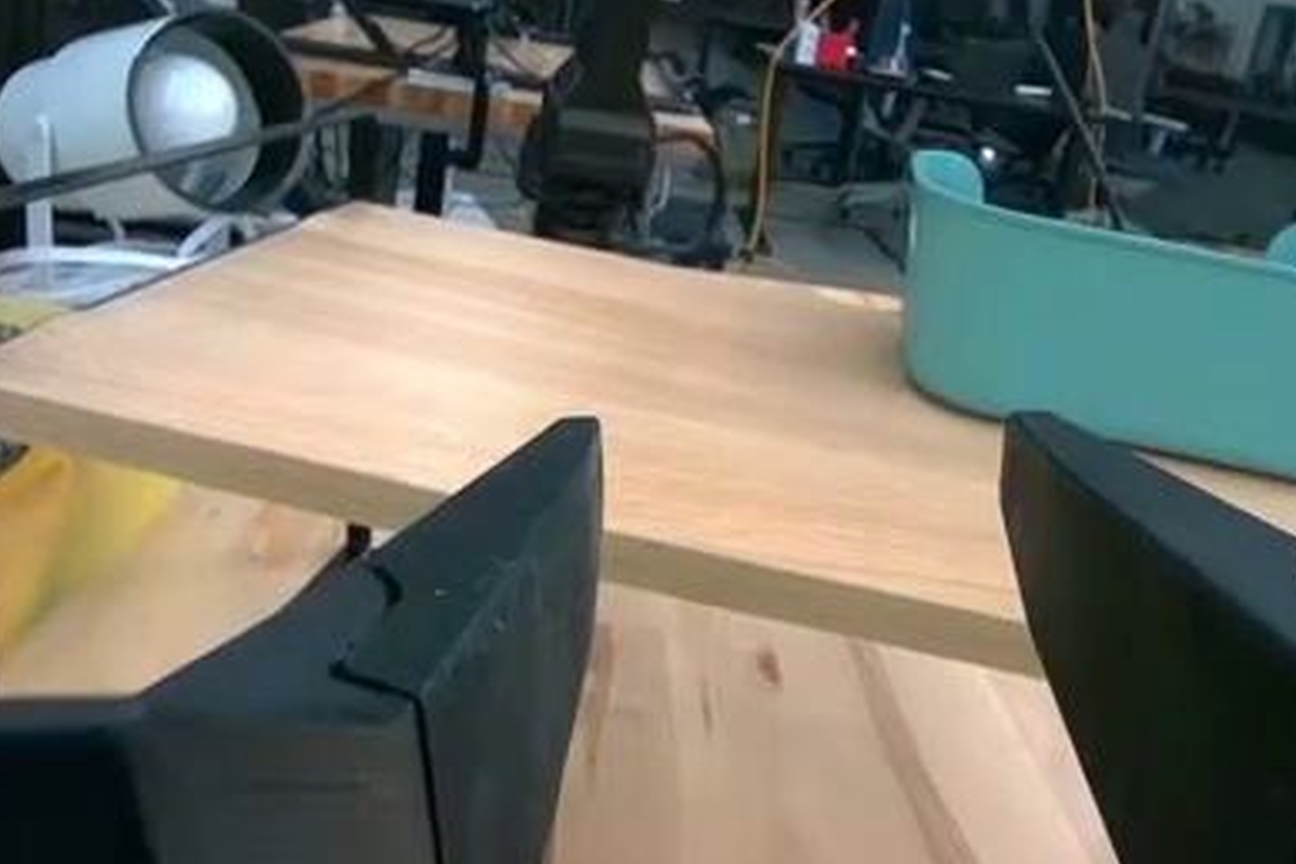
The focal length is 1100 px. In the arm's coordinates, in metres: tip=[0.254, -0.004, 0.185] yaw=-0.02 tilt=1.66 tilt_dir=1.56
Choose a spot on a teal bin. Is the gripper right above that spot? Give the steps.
Teal bin: at (1183, 349)
Going straight down, the gripper lands: below the image
Gap right in the image ~ 0.118 m
Gap up in the image ~ 0.179 m
Image right, in the arm's axes = (cos(yaw), sin(yaw)) = (cos(-0.02), sin(-0.02)) = (1.000, -0.020)
Image up, in the arm's axes = (-sin(yaw), cos(yaw)) = (0.020, 1.000)
Move = gap right * image right + gap up * image up = 0.118 * (1.000, -0.020) + 0.179 * (0.020, 1.000) = (0.122, 0.177) m
New position = tip + move = (0.254, -0.004) + (0.122, 0.177) = (0.376, 0.173) m
Distance to move = sqrt(0.122**2 + 0.177**2) = 0.215 m
Lined up (within 0.02 m)? 0.215 >= 0.02, so no
